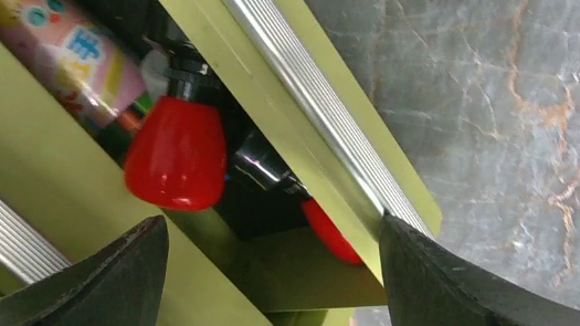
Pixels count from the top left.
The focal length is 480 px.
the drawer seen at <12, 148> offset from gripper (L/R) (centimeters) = left: 8
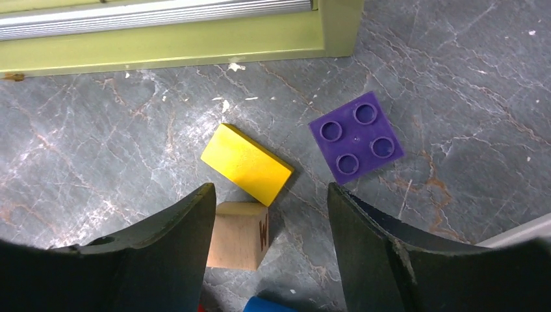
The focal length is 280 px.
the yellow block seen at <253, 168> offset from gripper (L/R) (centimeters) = left: 1
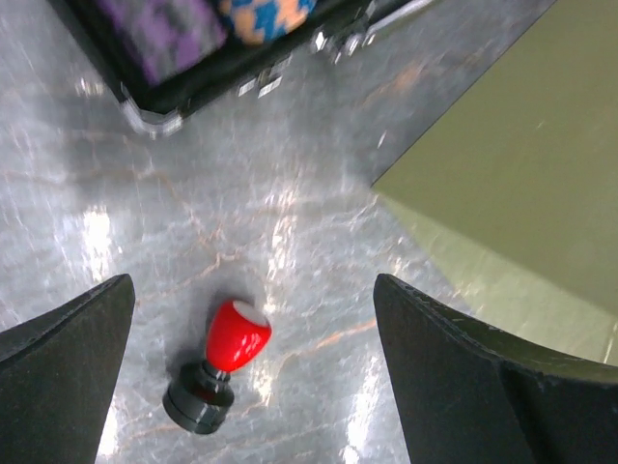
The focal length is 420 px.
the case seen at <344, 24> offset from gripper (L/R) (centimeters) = right: 4
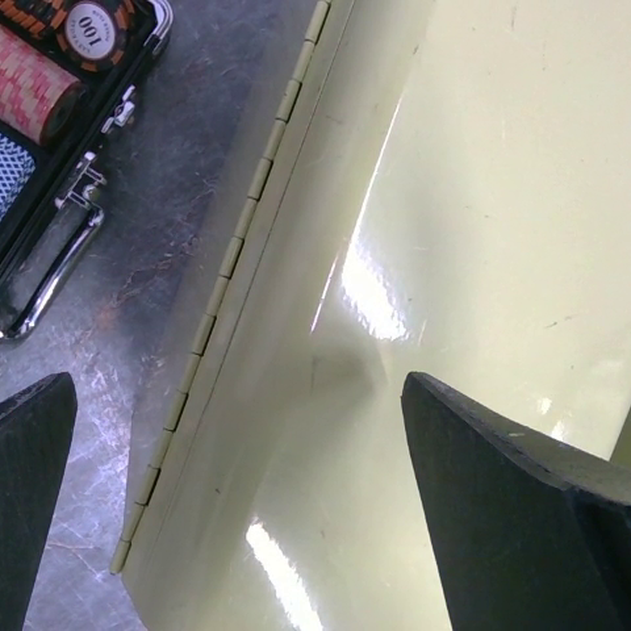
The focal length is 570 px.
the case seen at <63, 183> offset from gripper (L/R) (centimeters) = left: 9
